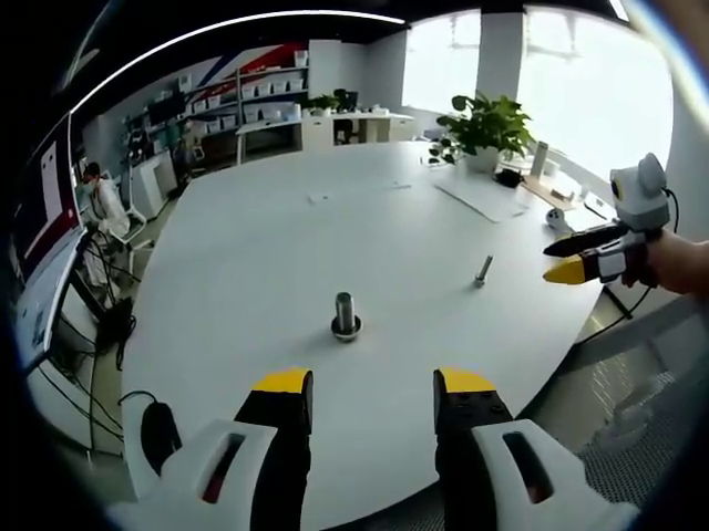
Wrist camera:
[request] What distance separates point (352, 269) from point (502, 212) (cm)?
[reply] about 47.1 centimetres
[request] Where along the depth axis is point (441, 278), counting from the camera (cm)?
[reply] about 36.8 centimetres
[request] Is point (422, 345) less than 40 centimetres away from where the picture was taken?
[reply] yes
